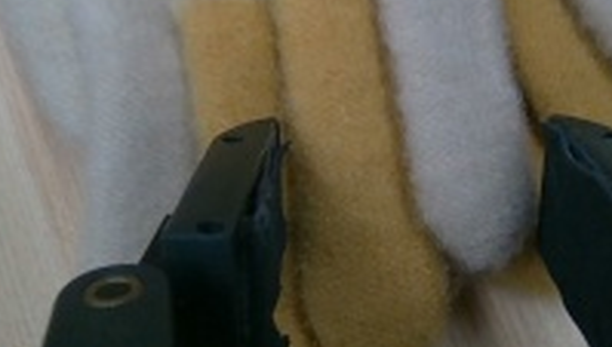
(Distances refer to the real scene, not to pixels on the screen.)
**Question:** Kindly provide the distance between the spot at pixel [604, 155] and the spot at pixel [441, 308].
**Answer:** 5 centimetres

**Question:** So how far away from us is the spot at pixel [493, 170] in this picture?
**Answer:** 10 centimetres

**Question:** What's the z-distance of the spot at pixel [299, 145] from the camera?
**Answer:** 10 centimetres

**Question:** What's the straight distance from the spot at pixel [404, 4] over to the spot at pixel [299, 145]?
**Answer:** 3 centimetres

**Question:** Which is nearer in depth, the spot at pixel [604, 155] or the spot at pixel [441, 308]?
**Answer:** The spot at pixel [604, 155]

